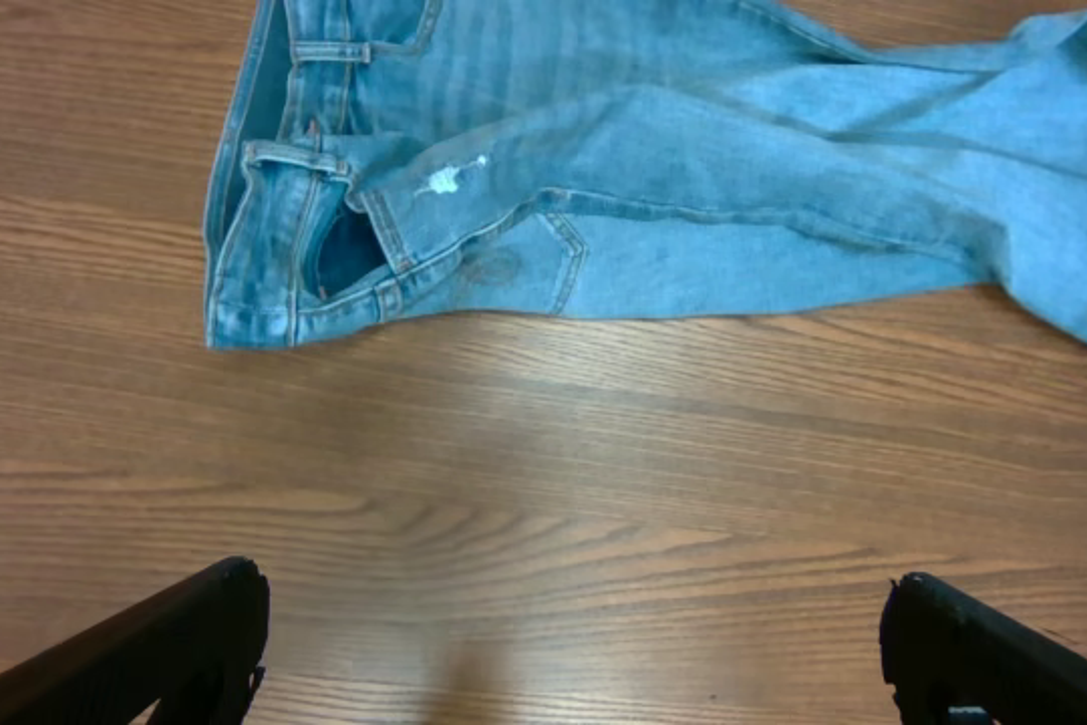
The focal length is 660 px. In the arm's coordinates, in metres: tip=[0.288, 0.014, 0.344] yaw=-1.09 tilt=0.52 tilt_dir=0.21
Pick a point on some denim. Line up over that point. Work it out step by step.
Denim: at (588, 160)
Going straight down, the gripper lands at: (499, 434)
Offset right in the image ≈ 0.050 m
Offset up in the image ≈ 0.169 m
Image right, in the arm's axes = (cos(yaw), sin(yaw)) = (cos(-1.09), sin(-1.09)) = (0.462, -0.887)
Image up, in the arm's axes = (-sin(yaw), cos(yaw)) = (0.887, 0.462)
Move = offset right × image right + offset up × image up = 0.050 × (0.462, -0.887) + 0.169 × (0.887, 0.462) = (0.173, 0.034) m
New position = tip + move = (0.288, 0.014) + (0.173, 0.034) = (0.461, 0.048) m
Length of the move = √(0.173² + 0.034²) = 0.176 m
Already lined up (within 0.02 m)? 0.176 ≥ 0.02, so no
